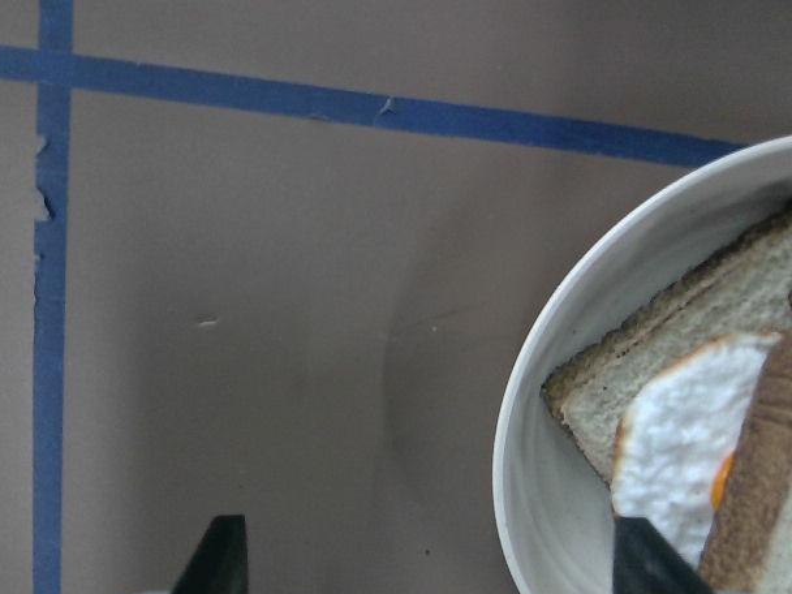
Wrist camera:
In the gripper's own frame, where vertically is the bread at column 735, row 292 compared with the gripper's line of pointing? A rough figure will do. 6 centimeters up
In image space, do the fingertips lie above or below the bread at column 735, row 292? below
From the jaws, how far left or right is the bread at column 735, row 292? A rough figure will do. 10 centimeters right
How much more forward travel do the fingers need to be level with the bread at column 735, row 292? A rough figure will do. 3 centimeters
